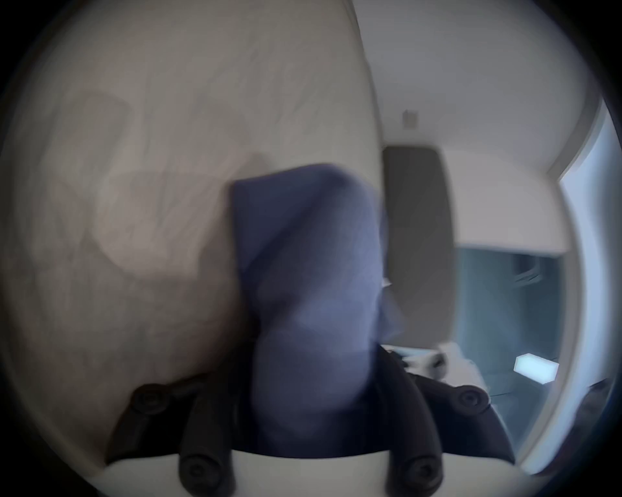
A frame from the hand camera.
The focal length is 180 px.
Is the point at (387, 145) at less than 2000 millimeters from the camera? Yes.
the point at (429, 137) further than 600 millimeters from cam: Yes.
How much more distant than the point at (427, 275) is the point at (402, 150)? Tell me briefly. Approximately 268 millimeters.
